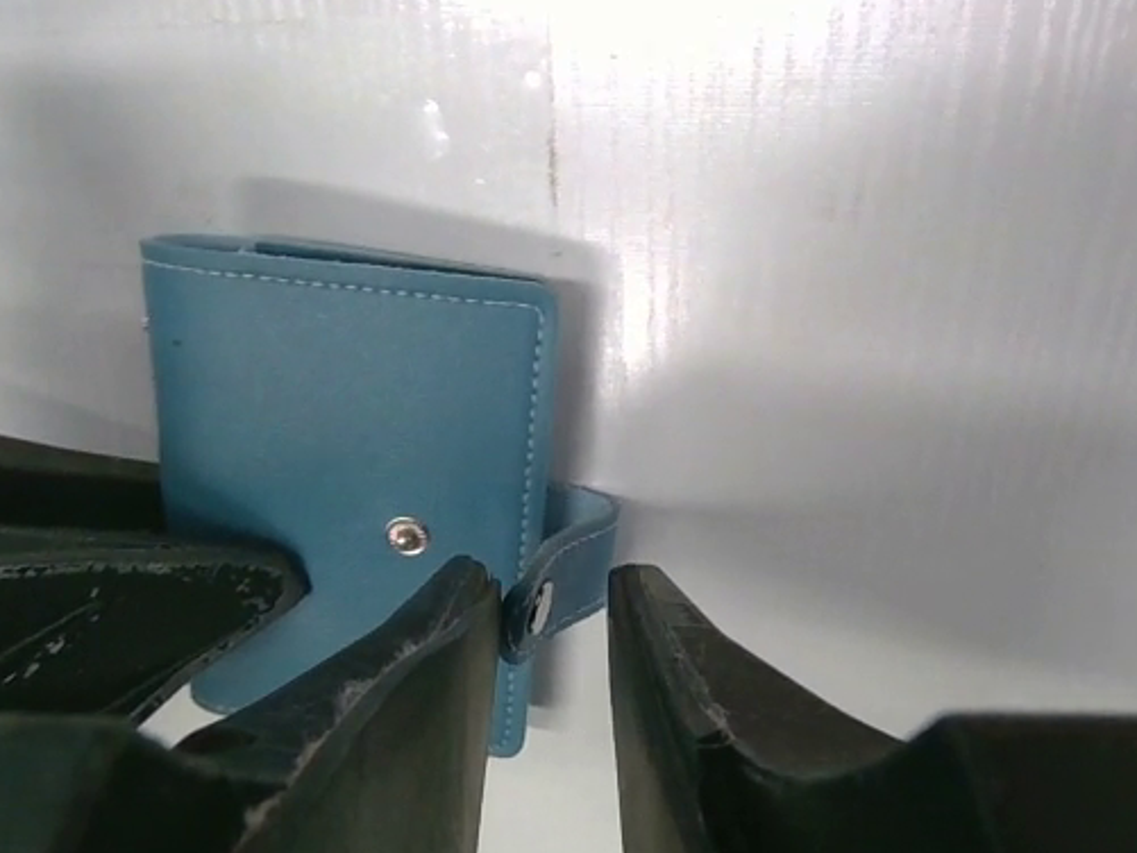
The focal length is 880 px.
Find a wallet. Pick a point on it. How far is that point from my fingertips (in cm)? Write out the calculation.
Where the fingertips would meet: at (559, 596), depth ≈ 14.9 cm
Wallet: at (352, 395), depth ≈ 16.4 cm
Ahead = object depth − fingertip depth = 16.4 − 14.9 = 1.5 cm
Right of the fingertips ≈ -3.9 cm
Down from the fingertips ≈ -3.6 cm
Straight-line distance = √(ahead² + right² + down²) = √(1.5² + (-3.9)² + (-3.6)²) = 5.5 cm
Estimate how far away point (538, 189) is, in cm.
15.9
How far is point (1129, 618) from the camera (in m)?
0.157
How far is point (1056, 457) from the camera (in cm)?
15.0
